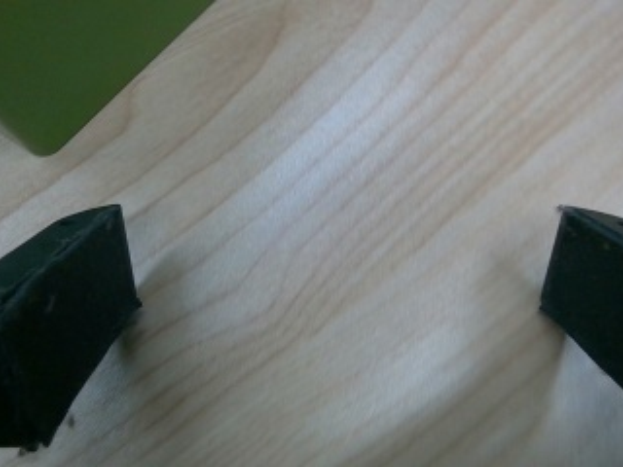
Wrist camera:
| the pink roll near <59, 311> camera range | No pink roll in this image |
| green box (x, y) | <41, 59> |
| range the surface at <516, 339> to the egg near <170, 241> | No egg visible |
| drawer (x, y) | Not in this picture |
